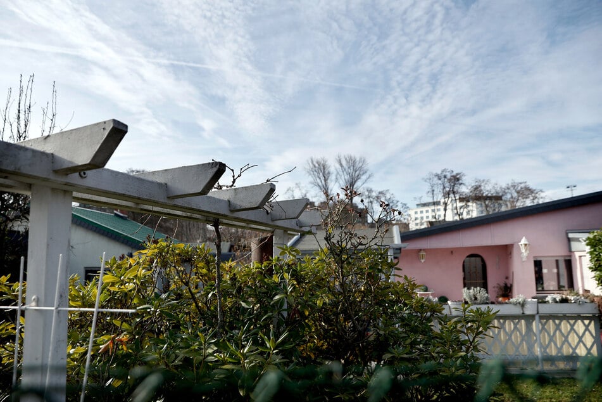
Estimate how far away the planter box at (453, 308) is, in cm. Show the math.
Endpoints: (443, 307), (462, 307)
Real size: about 30.9 cm
Apparent size = 462 - 443 = 19 px
Focal length: about 400 px
Depth = focal length * real size / apparent size = 400 * 30.9 / 19 = 650.5 cm
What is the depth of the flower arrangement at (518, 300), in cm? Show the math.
Endpoints: (507, 300), (524, 306)
Real size: about 28.3 cm
Apparent size = sqrt((524 - 507)^2 + (306 - 300)^2) = 18 px
Depth = focal length * real size / apparent size = 400 * 28.3 / 18 = 628.9 cm
